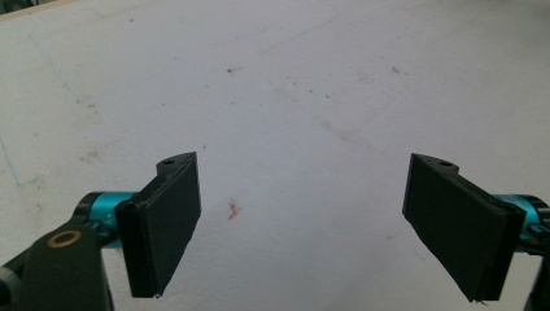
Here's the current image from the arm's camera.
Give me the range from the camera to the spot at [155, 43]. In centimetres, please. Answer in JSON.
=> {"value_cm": 28.1}
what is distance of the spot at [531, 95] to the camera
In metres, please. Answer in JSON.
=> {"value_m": 0.230}
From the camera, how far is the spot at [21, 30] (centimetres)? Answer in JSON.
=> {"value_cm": 29.8}
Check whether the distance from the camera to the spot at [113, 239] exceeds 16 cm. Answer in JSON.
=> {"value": false}
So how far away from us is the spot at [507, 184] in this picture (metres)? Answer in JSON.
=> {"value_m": 0.176}
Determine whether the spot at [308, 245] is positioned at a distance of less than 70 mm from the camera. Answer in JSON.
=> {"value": false}
